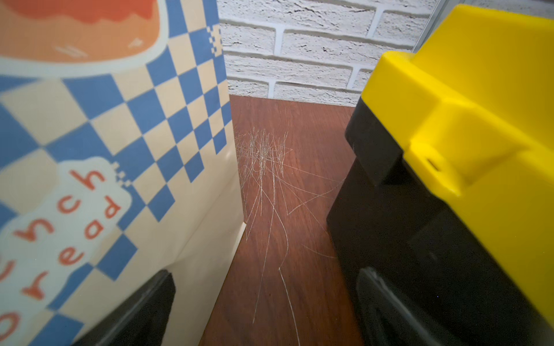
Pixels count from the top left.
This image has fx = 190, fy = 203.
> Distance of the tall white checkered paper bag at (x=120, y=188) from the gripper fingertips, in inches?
2.9
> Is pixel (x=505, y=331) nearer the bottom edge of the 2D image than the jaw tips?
yes
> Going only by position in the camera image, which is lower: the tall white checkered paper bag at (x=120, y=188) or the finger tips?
the finger tips
